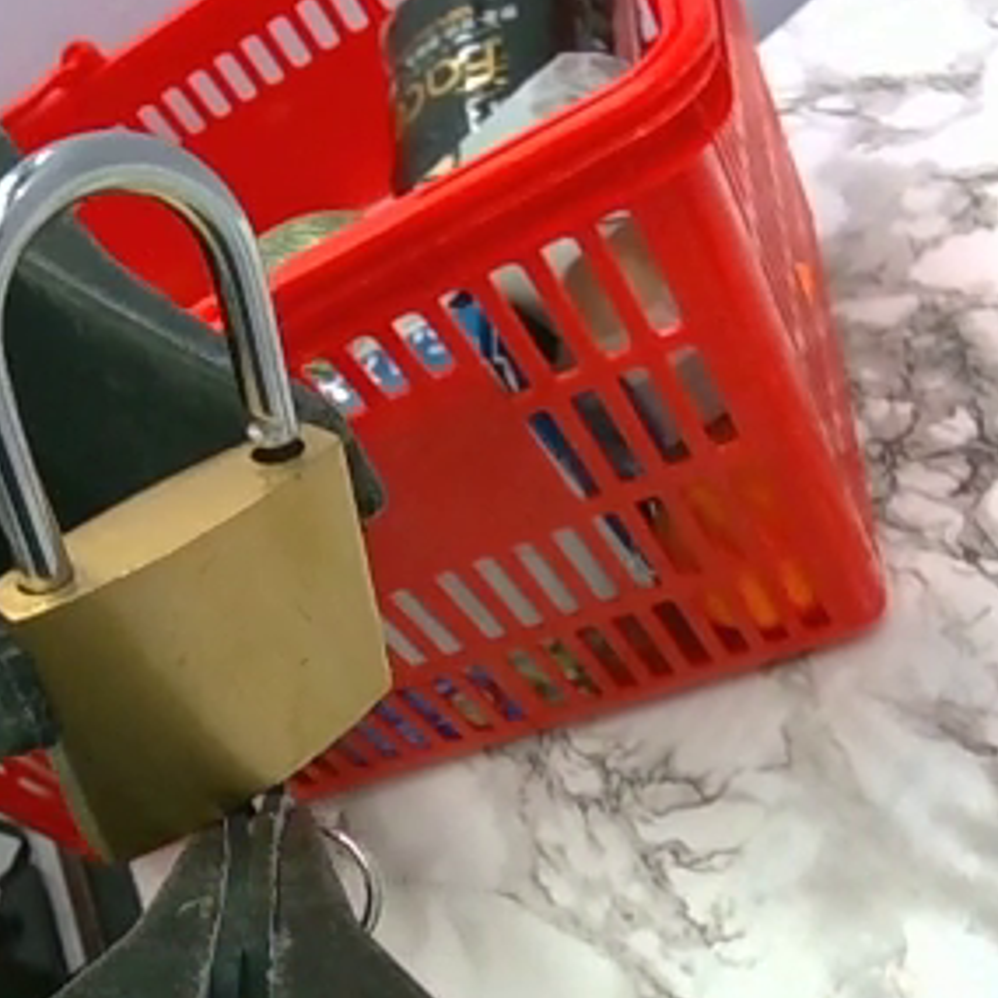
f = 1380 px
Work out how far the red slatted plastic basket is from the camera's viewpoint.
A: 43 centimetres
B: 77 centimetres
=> A
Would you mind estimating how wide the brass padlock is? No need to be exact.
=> 3 centimetres
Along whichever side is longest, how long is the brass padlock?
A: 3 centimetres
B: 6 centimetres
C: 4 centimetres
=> B
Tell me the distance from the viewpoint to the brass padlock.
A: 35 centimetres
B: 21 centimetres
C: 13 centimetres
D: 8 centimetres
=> C
